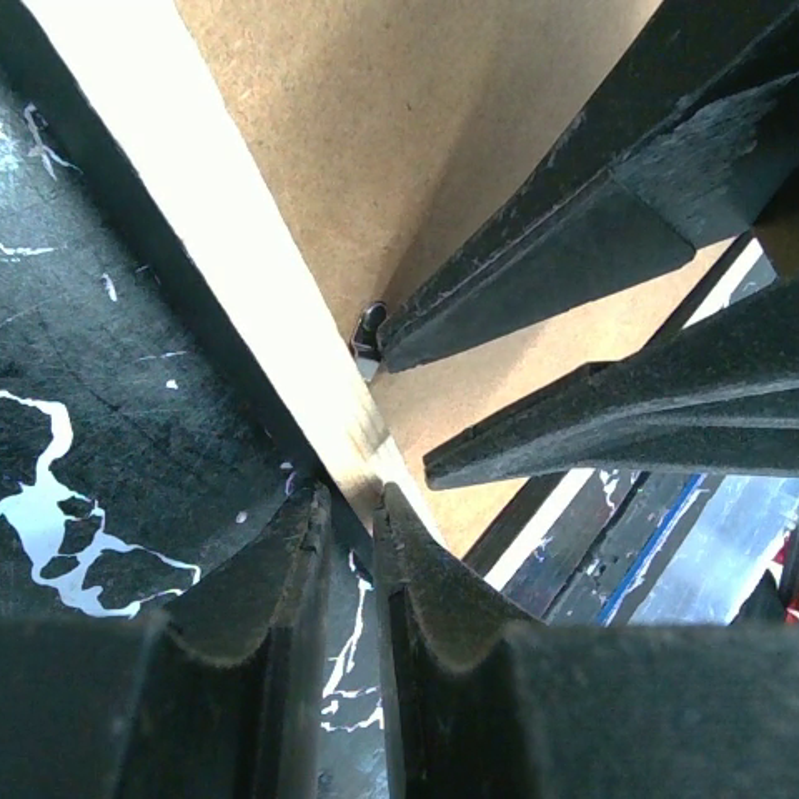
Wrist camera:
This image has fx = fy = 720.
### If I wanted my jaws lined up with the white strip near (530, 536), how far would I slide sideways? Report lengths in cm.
6 cm right.

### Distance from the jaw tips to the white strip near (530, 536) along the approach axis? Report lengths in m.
Approximately 0.03 m.

